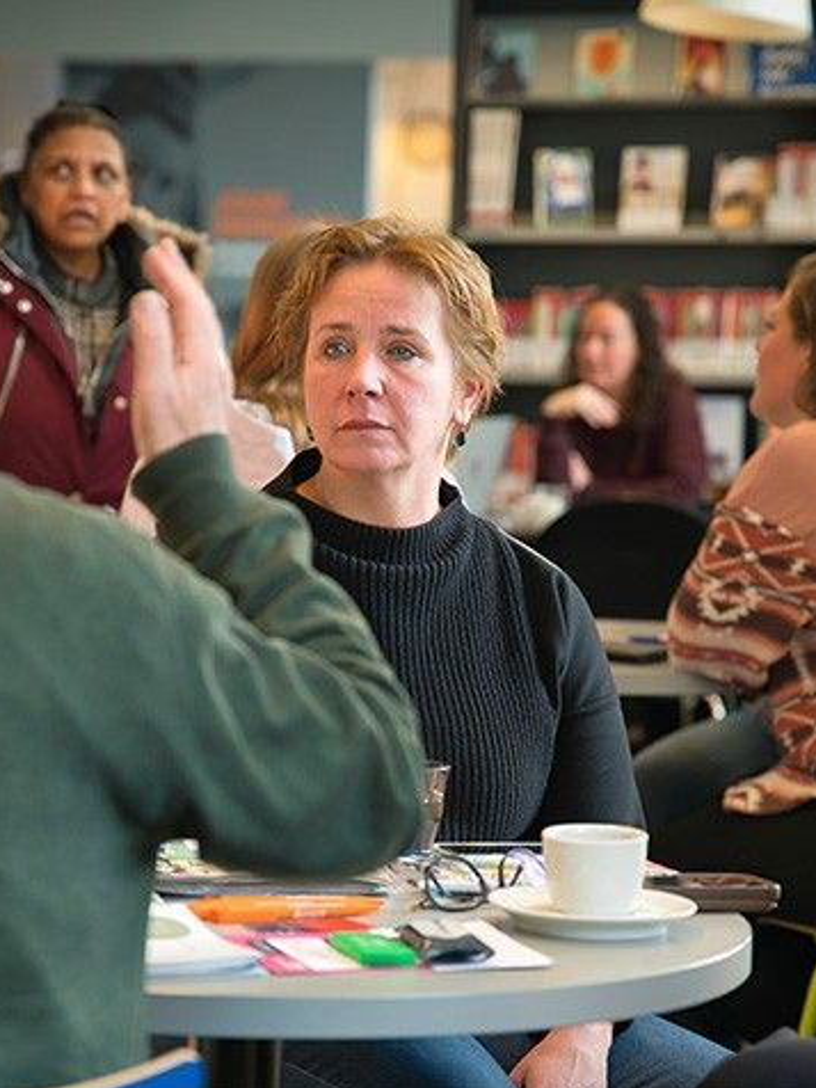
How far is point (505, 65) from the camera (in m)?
8.391
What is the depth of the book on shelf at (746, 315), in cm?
824.2
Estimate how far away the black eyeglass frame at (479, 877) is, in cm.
217.0
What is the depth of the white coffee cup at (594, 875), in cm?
201.4
